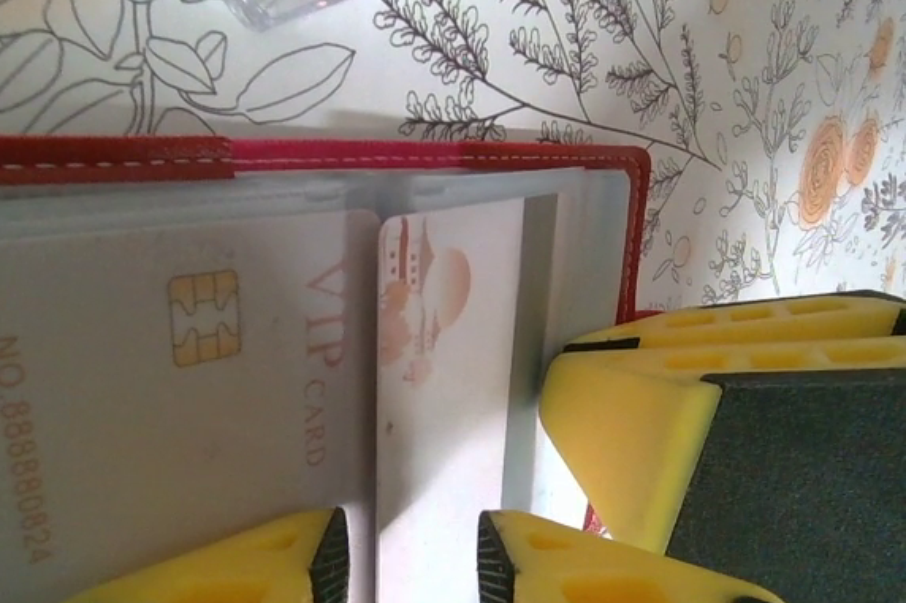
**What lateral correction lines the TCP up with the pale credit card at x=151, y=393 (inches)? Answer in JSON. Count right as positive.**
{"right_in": -1.3}

